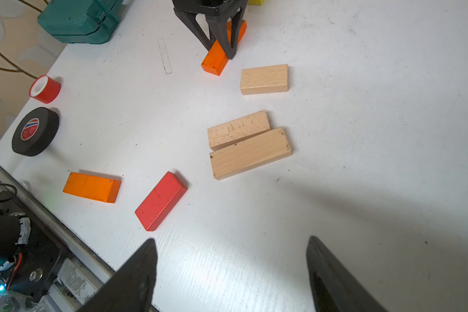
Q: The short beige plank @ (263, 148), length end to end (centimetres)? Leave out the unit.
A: 8.9
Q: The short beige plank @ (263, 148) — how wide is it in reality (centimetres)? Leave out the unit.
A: 3.1
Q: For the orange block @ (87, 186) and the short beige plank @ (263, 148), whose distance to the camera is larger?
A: orange block
